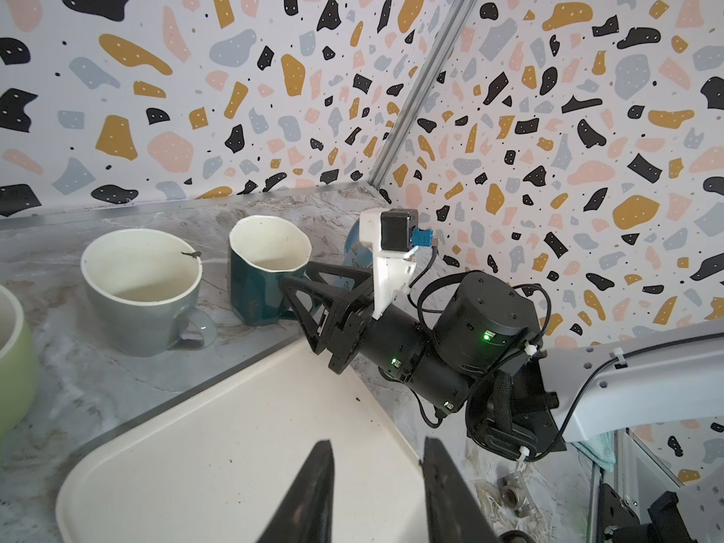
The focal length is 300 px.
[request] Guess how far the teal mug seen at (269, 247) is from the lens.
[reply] 0.362 m
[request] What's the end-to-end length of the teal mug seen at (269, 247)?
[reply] 0.122 m
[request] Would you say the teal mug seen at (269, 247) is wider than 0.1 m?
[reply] no
